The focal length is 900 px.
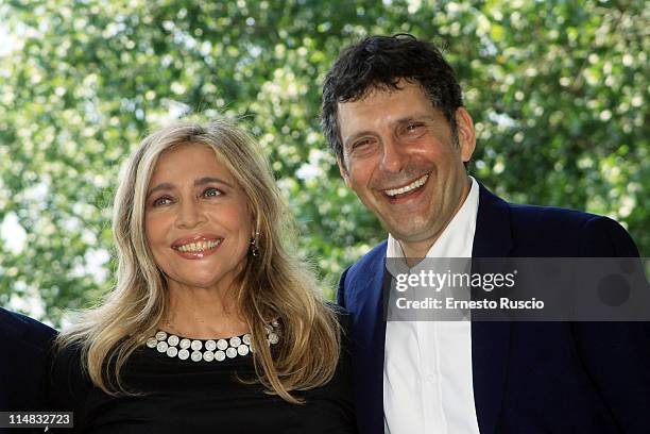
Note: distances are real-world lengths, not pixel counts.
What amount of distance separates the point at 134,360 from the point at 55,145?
362 centimetres

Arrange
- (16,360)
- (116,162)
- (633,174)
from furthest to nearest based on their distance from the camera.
(116,162) → (633,174) → (16,360)

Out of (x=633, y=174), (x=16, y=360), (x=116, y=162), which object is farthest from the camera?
(x=116, y=162)

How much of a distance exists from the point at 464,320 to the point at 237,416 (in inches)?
26.8

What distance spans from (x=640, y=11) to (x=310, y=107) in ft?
6.35

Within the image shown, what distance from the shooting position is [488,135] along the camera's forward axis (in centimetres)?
552

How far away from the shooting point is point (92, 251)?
5895 mm

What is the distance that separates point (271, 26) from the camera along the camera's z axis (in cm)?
540

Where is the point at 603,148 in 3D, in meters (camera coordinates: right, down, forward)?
(1.69, -0.41, 5.45)

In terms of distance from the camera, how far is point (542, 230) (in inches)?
92.1

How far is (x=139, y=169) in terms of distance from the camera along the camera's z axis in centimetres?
272

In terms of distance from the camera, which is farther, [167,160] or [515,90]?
[515,90]

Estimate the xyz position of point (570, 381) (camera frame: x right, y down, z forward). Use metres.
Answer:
(0.59, 0.39, 2.16)

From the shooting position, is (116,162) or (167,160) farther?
(116,162)

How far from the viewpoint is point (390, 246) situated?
2.75 m

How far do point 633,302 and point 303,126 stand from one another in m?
3.45

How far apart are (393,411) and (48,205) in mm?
4075

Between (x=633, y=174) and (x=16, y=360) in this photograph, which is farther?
(x=633, y=174)

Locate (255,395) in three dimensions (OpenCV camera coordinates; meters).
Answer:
(-0.20, 0.50, 2.54)

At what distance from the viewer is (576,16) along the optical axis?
4973 millimetres

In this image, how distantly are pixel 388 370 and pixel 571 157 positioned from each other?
3.44m

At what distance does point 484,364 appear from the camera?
7.46ft

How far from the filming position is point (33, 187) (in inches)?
235
